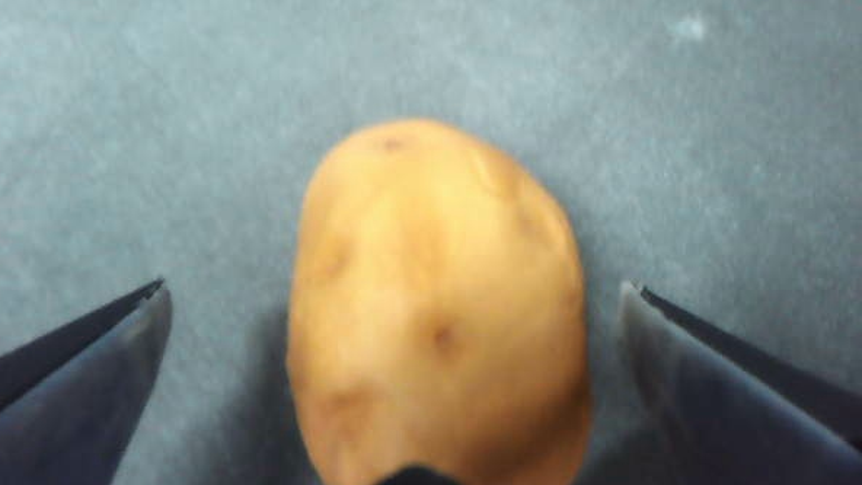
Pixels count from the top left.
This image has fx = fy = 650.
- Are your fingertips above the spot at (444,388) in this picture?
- Yep.
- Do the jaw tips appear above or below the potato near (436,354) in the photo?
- Above.
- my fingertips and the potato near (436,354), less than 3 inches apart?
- Yep.
